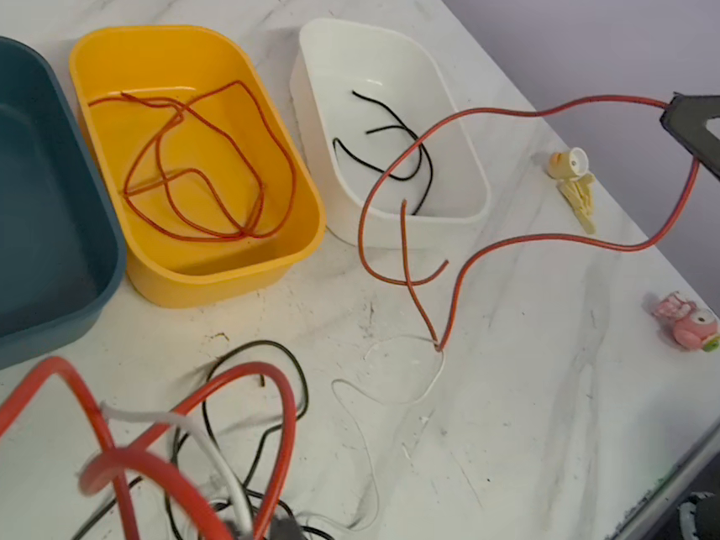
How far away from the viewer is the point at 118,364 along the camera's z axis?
1.273 feet

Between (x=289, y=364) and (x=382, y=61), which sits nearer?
(x=289, y=364)

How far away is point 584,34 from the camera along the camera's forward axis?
79.9 centimetres

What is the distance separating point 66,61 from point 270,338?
1.035ft

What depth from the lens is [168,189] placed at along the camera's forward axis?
0.460 metres

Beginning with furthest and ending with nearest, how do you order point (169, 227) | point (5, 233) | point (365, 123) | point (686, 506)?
point (365, 123), point (686, 506), point (169, 227), point (5, 233)

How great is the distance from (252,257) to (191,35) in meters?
0.203

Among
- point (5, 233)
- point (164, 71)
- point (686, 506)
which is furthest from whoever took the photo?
point (686, 506)

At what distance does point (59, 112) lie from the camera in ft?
1.297

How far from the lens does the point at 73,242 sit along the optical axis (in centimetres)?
40.8

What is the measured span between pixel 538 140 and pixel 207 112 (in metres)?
0.434

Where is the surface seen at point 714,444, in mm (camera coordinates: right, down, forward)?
(326, 152, 620)

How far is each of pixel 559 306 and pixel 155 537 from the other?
442 mm

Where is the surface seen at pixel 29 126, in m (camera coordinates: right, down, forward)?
(-0.279, -0.113, 0.431)

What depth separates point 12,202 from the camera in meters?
0.400

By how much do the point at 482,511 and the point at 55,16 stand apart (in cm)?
56.8

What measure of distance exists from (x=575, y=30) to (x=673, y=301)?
36.1 centimetres

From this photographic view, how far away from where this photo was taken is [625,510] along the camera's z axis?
0.532 meters

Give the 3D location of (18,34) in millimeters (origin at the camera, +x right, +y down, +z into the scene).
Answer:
(-325, -210, 480)

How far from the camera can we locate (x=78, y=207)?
0.406 metres

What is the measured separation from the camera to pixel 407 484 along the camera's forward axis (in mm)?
449

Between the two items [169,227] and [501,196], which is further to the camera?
[501,196]

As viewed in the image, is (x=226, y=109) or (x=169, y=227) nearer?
(x=169, y=227)
